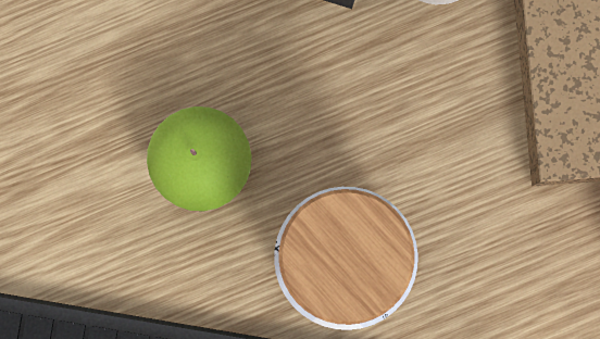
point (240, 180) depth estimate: 70.4 cm
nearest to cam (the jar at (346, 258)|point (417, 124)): the jar at (346, 258)
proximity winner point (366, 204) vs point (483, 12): point (366, 204)
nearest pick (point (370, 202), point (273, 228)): point (370, 202)
